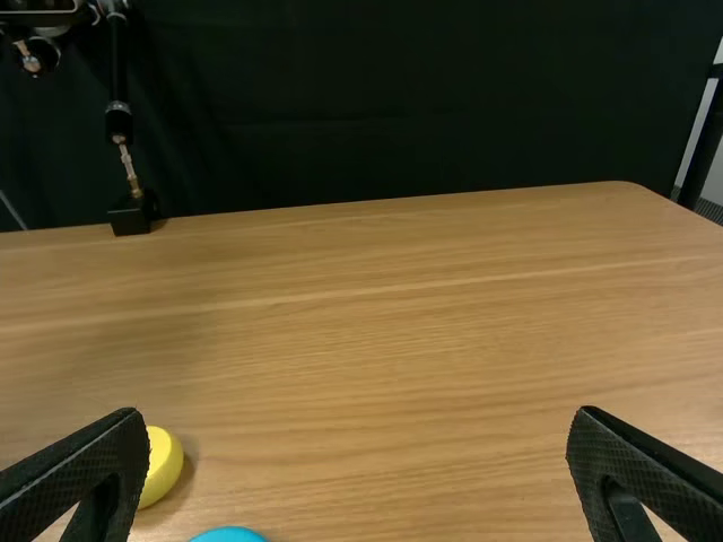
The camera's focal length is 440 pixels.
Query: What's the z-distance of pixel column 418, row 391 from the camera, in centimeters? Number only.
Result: 31
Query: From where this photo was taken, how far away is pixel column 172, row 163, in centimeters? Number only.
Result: 68
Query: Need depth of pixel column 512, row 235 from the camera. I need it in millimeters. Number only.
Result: 509
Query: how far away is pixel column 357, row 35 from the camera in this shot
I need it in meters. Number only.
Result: 0.61
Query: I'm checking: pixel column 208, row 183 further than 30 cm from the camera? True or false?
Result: True.
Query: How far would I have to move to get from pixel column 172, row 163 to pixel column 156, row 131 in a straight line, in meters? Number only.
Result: 0.05
